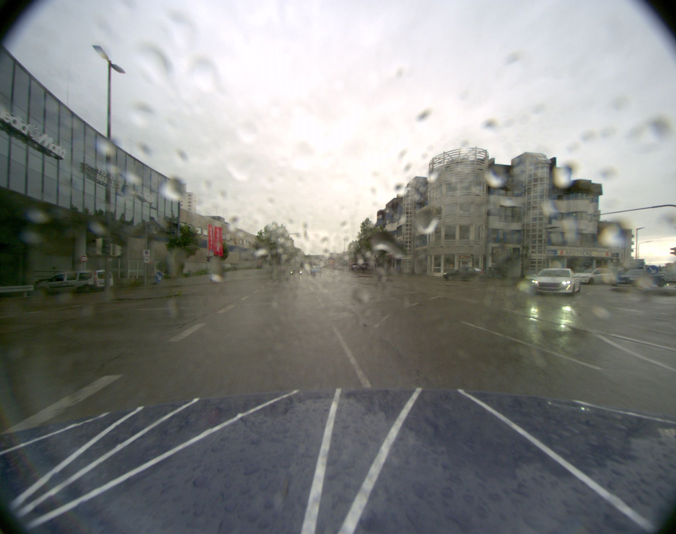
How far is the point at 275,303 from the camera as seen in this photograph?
1050 cm

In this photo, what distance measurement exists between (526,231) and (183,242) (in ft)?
160

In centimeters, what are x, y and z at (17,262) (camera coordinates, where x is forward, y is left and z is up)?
(2160, 2931, 62)

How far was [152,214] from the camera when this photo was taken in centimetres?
2686

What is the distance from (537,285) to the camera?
13546 mm

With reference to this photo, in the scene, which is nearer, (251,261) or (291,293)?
(291,293)

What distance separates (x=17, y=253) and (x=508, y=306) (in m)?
38.7

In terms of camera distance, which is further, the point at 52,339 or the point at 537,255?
the point at 537,255

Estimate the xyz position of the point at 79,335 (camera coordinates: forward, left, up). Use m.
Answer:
(5.77, 6.31, -1.60)

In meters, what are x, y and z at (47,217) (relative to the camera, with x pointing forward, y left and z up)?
(19.58, 24.05, 4.27)

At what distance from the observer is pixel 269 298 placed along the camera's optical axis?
11.8m

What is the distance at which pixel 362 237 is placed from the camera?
2461 inches

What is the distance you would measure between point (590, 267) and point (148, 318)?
176 ft

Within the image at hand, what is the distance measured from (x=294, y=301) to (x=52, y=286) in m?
21.1

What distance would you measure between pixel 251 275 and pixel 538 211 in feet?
133

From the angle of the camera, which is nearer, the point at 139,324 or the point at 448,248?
the point at 139,324

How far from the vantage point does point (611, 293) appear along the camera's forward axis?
14.5 m

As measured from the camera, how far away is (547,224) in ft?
108

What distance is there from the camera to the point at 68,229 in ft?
82.0

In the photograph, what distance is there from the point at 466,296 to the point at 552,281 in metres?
4.68

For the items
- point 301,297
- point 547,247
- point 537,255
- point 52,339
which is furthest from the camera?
point 537,255

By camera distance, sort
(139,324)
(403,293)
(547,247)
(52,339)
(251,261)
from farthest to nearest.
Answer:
1. (251,261)
2. (547,247)
3. (403,293)
4. (139,324)
5. (52,339)

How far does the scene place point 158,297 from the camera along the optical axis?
39.3 ft
